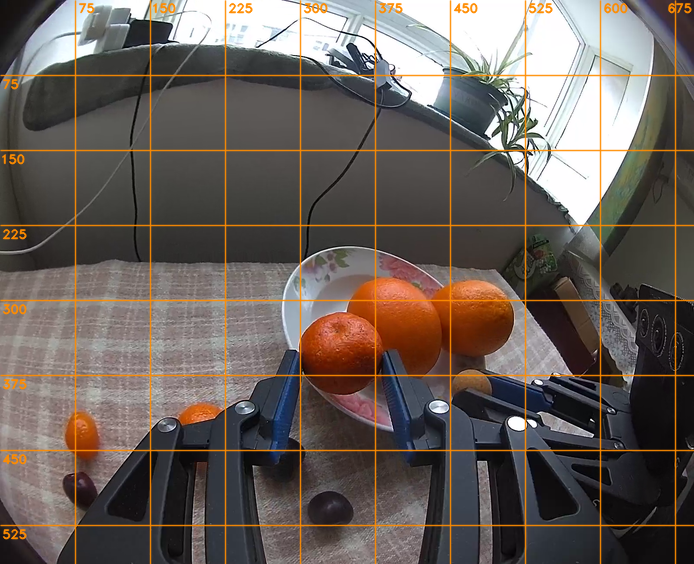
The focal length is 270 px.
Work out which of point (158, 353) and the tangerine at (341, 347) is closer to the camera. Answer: tangerine at (341, 347)
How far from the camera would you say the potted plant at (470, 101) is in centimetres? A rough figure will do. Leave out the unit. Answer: 37
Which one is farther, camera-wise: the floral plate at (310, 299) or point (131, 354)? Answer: floral plate at (310, 299)
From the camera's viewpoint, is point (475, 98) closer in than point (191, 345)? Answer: no
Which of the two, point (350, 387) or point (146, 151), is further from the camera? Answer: point (146, 151)
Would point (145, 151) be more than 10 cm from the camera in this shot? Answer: yes
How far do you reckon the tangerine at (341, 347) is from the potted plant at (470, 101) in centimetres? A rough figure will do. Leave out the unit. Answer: 52
